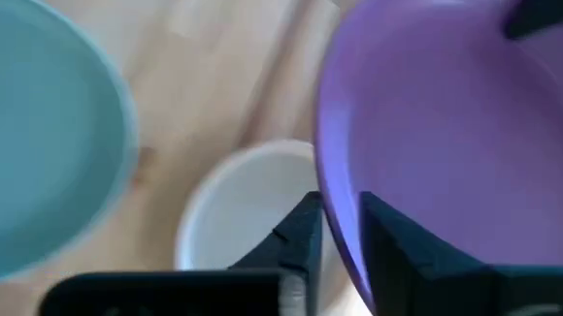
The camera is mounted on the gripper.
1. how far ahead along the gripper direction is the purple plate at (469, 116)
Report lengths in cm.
about 5.8 centimetres
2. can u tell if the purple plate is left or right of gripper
right
